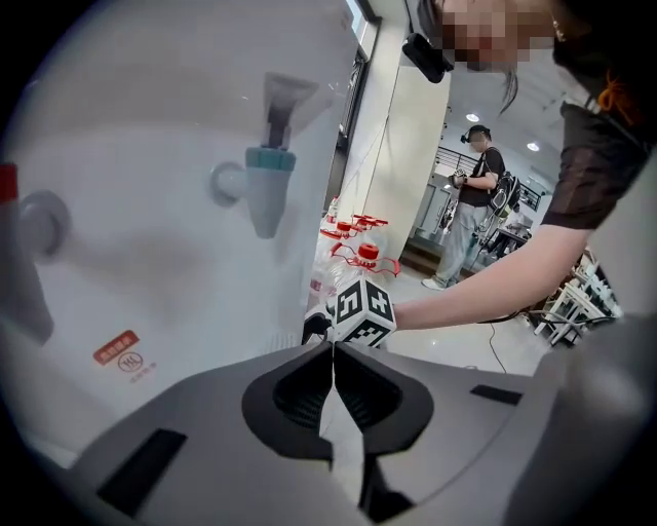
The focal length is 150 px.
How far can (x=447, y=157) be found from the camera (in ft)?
15.409

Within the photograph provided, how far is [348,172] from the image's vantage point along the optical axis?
3.909 feet

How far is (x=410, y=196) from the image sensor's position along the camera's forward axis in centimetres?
105.2

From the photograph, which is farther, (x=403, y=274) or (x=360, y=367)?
(x=403, y=274)

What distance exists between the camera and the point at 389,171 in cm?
105.4

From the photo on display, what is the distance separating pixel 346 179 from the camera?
1.221 metres

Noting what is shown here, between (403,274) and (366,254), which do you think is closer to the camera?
(366,254)

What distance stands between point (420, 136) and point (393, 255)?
96.6 cm

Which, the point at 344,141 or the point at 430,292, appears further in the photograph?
the point at 430,292

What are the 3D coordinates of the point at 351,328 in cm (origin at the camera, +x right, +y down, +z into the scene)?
(2.5, 7.9, 18.3)

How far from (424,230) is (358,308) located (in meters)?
1.477

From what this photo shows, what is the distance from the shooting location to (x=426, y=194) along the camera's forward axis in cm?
118.8

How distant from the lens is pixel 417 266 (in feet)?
5.769

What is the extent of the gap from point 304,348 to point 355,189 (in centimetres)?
133.5

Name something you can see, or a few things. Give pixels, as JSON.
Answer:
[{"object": "red sticker", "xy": [115, 352]}]

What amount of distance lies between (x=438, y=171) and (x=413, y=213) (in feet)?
21.161

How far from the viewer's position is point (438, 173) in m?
5.046

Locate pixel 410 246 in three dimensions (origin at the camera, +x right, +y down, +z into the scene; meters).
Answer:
(1.088, -0.259, 2.003)
